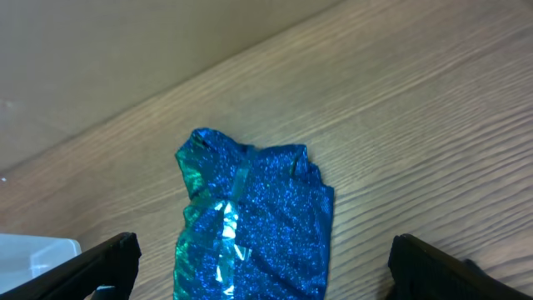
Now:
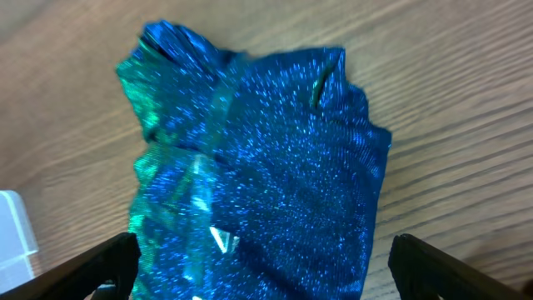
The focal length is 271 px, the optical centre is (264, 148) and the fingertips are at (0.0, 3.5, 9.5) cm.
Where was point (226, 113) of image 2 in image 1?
[245, 178]
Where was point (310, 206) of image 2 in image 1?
[292, 229]
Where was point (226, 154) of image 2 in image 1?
[245, 200]
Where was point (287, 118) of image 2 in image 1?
[278, 180]
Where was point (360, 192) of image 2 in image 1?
[318, 220]
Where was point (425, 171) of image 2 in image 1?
[358, 212]
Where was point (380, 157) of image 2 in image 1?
[328, 201]
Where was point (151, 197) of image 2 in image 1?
[195, 229]
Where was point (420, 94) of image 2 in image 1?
[350, 168]
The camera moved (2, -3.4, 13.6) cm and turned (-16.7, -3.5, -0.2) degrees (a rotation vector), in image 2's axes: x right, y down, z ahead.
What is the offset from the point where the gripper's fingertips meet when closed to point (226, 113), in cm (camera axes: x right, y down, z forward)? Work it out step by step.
Match in image 1: (245, 178)
Lens distortion: small
Without the rotation = (245, 178) rotated by (16.7, 3.5, 0.2) degrees = (262, 98)
Parallax in x = 262 − 226 = 36 px
Pixels from centre = 262 − 264 = -2 px
Depth = (focal length × move right − pixels from centre × move ahead) / parallax = (271 × 2 − (-2) × 13.6) / 36 = (542 − (-27.2)) / 36 = 569.2 / 36 = 15.8 cm
Right of the camera = (x − centre x) × depth / focal length = (226 − 264) × 15.8 / 271 = -2.2 cm
Down from the camera = (y − centre y) × depth / focal length = (113 − 148) × 15.8 / 271 = -2.0 cm
From the fingertips = (right, down, depth) − fingertips = (-2.2, -2.0, 15.8) − (0.0, 3.5, 9.5) = (-2.2, -5.5, 6.3) cm
Between the fingers? no
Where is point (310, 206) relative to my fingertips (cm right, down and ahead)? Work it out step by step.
Match in image 1: (292, 229)
Lens distortion: small
Without the rotation = (292, 229) rotated by (16.7, 3.5, 0.2) degrees = (307, 148)
Parallax in y = 148 − 206 = -58 px
Pixels from centre = 148 − 148 = 0 px
Depth = (focal length × move down − pixels from centre × move ahead) / parallax = (271 × (-3.4) − 0 × 13.6) / (-58) = (-921.4 − 0) / (-58) = -921.4 / (-58) = 15.9 cm
Right of the camera = (x − centre x) × depth / focal length = (310 − 264) × 15.9 / 271 = 2.7 cm
Down from the camera = (y − centre y) × depth / focal length = (206 − 148) × 15.9 / 271 = 3.4 cm
From the fingertips = (right, down, depth) − fingertips = (2.7, 3.4, 15.9) − (0.0, 3.5, 9.5) = (2.7, -0.1, 6.4) cm
Between the fingers? no
